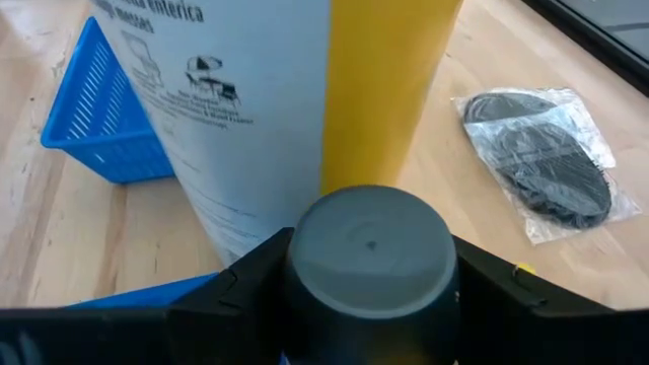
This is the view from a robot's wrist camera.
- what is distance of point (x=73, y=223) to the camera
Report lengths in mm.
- Approximately 214 millimeters.
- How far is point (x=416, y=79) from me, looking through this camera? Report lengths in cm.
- Approximately 8.8 centimeters.
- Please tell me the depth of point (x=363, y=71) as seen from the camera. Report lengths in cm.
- Approximately 7.2 centimeters.
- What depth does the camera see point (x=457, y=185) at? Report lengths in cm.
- Approximately 25.0 centimeters.
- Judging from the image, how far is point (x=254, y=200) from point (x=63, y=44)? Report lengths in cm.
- Approximately 37.5 centimeters.
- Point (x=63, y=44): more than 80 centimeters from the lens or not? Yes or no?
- No.
